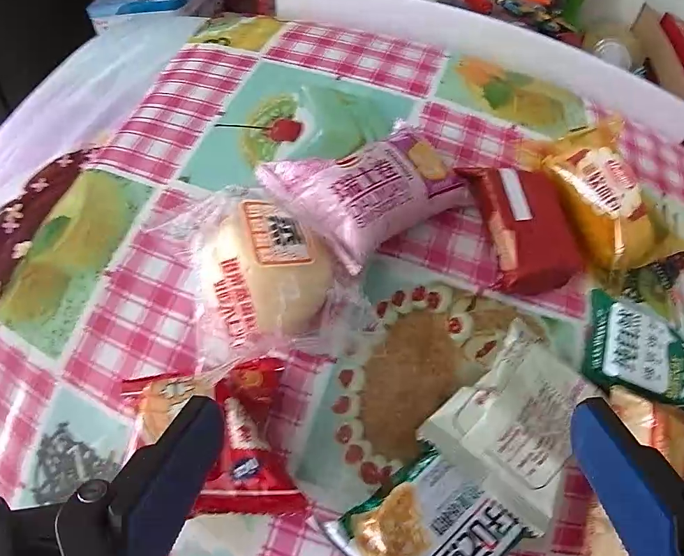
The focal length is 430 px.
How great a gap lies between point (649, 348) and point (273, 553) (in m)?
0.199

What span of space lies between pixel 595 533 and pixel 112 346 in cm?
23.8

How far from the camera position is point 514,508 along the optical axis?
0.436 ft

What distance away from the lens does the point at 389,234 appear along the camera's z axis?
18.6 cm

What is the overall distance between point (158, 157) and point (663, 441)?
0.309m

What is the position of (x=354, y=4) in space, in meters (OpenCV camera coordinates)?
(0.004, -0.237, 0.318)

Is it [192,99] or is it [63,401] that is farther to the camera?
[192,99]

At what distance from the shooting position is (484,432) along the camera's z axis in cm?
14.6

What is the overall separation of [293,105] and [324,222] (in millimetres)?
125

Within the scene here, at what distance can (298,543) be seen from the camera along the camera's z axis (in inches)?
5.98

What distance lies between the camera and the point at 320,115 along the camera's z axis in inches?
10.20

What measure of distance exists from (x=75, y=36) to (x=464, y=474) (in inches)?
25.90

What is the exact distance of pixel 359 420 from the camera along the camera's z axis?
0.585 feet

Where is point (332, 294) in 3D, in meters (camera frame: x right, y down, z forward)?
(-0.004, 0.006, 0.170)

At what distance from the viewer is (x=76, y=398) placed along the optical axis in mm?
176

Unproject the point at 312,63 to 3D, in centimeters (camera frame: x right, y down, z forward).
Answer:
(-2.5, -15.3, 28.0)

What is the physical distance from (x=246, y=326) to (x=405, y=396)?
80 millimetres

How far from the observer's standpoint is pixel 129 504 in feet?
0.211

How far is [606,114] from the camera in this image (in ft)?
0.908

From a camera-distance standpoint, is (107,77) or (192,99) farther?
(107,77)

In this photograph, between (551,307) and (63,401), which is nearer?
(63,401)

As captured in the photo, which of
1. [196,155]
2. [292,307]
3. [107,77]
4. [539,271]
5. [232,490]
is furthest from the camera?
[107,77]

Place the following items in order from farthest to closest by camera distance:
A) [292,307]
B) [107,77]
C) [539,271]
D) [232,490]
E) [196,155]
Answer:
[107,77] → [196,155] → [539,271] → [292,307] → [232,490]
